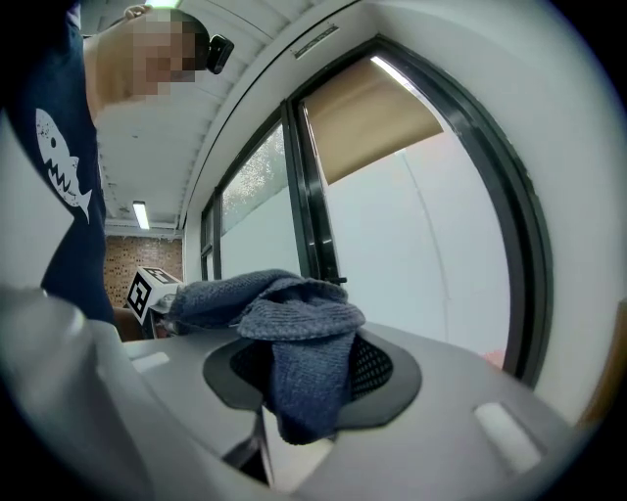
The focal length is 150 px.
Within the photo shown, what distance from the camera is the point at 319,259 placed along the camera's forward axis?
71.8 cm

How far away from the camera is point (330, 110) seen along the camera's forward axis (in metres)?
0.700

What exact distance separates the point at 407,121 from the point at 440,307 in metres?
0.774

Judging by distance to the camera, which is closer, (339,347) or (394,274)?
(339,347)

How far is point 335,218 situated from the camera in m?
0.708

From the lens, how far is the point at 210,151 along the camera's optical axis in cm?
133.1

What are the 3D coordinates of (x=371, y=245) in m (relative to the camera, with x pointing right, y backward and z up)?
(0.243, -0.597, 0.007)

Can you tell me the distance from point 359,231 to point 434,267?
1.098 ft

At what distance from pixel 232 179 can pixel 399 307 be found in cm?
213.6

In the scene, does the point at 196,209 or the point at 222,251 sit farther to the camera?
the point at 196,209

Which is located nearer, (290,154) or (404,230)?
(404,230)

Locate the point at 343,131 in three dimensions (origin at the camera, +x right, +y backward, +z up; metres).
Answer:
(0.155, -0.656, 0.609)

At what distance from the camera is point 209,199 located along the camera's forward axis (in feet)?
7.172

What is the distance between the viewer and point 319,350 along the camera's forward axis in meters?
0.066

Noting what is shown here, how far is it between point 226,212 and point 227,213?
0.046m

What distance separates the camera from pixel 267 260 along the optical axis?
3.512ft

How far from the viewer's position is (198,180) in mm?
1709

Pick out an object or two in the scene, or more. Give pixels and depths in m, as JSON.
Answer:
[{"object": "blue knit cloth", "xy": [293, 322], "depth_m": 0.068}]
